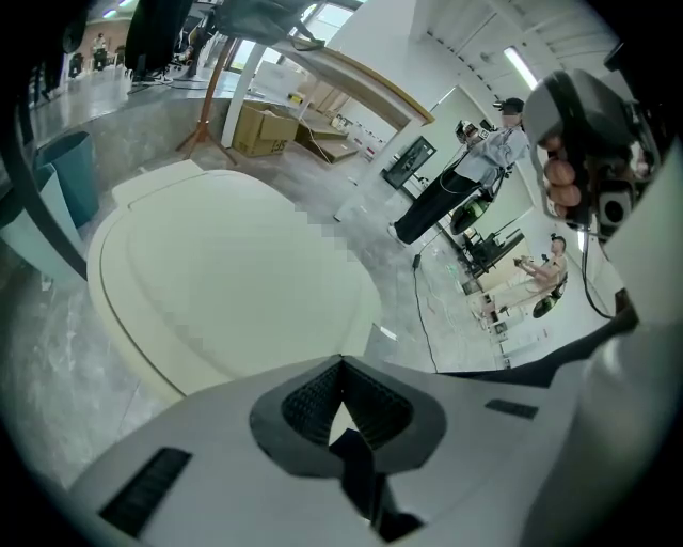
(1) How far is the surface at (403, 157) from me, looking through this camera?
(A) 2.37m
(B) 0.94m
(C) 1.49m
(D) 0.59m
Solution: (A) 2.37m
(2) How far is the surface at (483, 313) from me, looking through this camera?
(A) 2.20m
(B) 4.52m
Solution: (A) 2.20m
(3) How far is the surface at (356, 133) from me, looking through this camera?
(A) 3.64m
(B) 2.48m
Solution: (B) 2.48m
